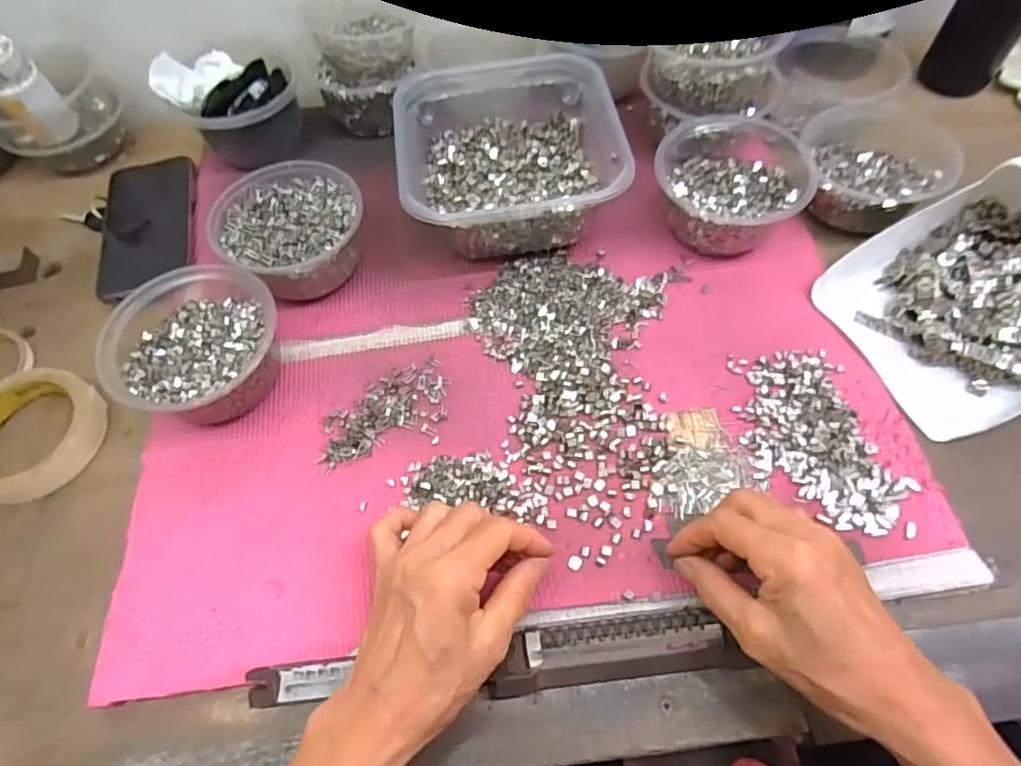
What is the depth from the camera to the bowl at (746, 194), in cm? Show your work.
Opposite edges: (655, 177), (818, 177)
Physical size parallel to the image plane ≈ 13.2 cm
Size in the image = 818 − 655 = 163 px
Focal length ≈ 590 px
Distance = focal length × physical size / size in the image = 590 × 13.2 / 163 = 47.8 cm
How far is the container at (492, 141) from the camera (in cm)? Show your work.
Opposite edges: (396, 160), (635, 160)
Physical size parallel to the image plane ≈ 20.0 cm
Size in the image = 635 − 396 = 239 px
Distance = focal length × physical size / size in the image = 590 × 20.0 / 239 = 49.4 cm
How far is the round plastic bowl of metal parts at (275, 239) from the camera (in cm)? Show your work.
Opposite edges: (206, 230), (360, 230)
Physical size parallel to the image plane ≈ 12.5 cm
Size in the image = 360 − 206 = 154 px
Distance = focal length × physical size / size in the image = 590 × 12.5 / 154 = 47.9 cm
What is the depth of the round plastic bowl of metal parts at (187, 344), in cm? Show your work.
Opposite edges: (96, 344), (279, 344)
Physical size parallel to the image plane ≈ 13.2 cm
Size in the image = 279 − 96 = 183 px
Distance = focal length × physical size / size in the image = 590 × 13.2 / 183 = 42.6 cm
